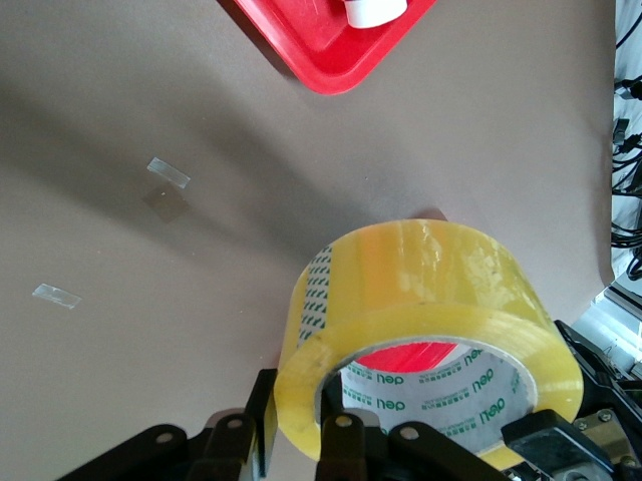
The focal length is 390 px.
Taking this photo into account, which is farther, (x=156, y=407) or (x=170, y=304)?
(x=156, y=407)

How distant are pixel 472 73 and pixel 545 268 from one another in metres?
0.485

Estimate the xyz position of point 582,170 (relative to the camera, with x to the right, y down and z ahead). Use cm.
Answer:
(38.2, -11.0, 57.0)

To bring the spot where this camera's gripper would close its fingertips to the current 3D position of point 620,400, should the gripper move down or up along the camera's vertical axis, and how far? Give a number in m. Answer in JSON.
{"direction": "down", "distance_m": 0.047}

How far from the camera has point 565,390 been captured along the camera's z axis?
0.433ft

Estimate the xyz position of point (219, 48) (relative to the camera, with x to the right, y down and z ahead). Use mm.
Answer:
(-68, -128, 251)

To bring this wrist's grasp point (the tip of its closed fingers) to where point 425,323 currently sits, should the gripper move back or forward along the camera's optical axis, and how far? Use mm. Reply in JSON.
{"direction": "back", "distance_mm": 48}

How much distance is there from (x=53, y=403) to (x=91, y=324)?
0.324ft

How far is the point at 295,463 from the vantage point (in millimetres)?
645

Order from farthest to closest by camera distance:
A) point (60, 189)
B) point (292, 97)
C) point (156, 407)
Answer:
point (156, 407) → point (292, 97) → point (60, 189)

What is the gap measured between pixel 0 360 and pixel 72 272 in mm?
97

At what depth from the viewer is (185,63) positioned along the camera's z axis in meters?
0.247

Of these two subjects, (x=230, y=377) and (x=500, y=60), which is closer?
(x=500, y=60)

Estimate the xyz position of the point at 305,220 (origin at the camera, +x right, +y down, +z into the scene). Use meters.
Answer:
(-0.018, -0.023, 0.371)

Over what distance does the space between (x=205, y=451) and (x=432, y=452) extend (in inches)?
2.38

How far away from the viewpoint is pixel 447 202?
459 millimetres

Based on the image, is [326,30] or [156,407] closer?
[326,30]

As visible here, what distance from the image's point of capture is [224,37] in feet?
0.816

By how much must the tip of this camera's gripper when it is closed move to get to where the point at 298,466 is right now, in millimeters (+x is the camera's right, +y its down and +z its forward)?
(-34, 318, 497)

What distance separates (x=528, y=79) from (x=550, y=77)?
0.121 ft

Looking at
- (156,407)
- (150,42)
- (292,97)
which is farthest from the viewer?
(156,407)

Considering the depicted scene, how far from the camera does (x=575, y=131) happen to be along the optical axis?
0.502 metres

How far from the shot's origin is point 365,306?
11.9cm

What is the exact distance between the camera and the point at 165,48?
23.7 cm

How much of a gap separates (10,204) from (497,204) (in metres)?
0.505

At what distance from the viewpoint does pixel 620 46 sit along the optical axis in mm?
448

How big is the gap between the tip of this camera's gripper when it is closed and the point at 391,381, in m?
0.055
